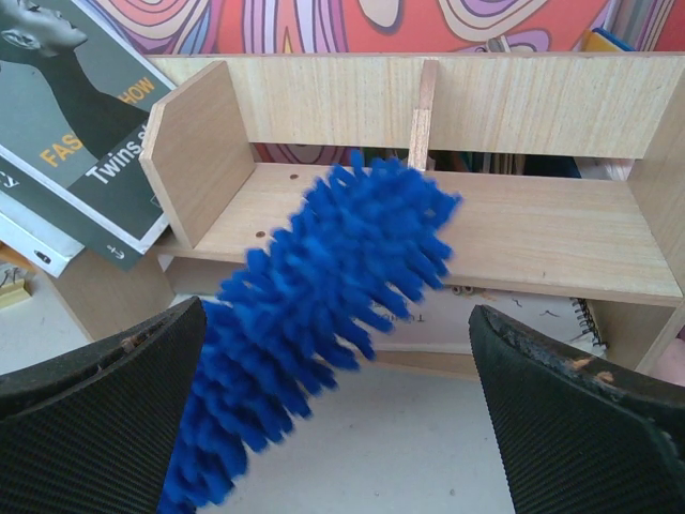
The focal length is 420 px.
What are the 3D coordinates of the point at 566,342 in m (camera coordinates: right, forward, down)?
(0.206, 0.385, 0.074)

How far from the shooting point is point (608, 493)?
0.245 feet

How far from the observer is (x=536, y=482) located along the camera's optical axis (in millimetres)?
100

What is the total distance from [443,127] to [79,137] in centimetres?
29.9

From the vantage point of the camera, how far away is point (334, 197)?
0.227 m

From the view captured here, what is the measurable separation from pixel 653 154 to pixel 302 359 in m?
0.337

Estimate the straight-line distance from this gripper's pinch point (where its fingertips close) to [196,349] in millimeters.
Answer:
49

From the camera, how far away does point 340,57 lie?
1.174 feet

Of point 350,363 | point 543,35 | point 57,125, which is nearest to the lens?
point 350,363

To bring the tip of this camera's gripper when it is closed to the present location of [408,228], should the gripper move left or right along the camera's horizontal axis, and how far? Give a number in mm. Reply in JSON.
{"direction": "right", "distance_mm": 33}

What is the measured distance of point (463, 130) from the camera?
0.378m

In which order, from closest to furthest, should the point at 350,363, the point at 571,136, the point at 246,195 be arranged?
the point at 350,363 → the point at 571,136 → the point at 246,195

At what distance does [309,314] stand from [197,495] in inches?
3.86

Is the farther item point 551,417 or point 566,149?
point 566,149

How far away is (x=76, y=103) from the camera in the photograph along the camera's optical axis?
0.330 m

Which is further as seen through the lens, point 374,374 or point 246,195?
point 374,374

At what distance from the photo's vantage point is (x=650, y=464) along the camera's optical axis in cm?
6.4

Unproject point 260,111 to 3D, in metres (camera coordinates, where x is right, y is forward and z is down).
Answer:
(-0.078, 0.410, -0.145)

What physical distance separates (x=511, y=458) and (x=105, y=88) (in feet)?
1.295

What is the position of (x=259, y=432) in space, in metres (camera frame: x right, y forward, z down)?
(-0.038, 0.194, 0.078)

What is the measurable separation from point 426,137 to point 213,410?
19.9 cm

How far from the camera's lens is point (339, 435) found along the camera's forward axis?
1.600 feet

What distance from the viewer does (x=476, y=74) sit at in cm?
34.2

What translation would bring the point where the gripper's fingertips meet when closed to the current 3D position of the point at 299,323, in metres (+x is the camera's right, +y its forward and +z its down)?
(-0.018, 0.047, 0.011)

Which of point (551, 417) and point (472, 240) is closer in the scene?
point (551, 417)

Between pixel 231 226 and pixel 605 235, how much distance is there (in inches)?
12.29

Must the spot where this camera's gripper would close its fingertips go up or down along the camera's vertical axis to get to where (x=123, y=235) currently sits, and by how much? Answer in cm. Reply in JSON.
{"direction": "up", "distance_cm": 3.7}
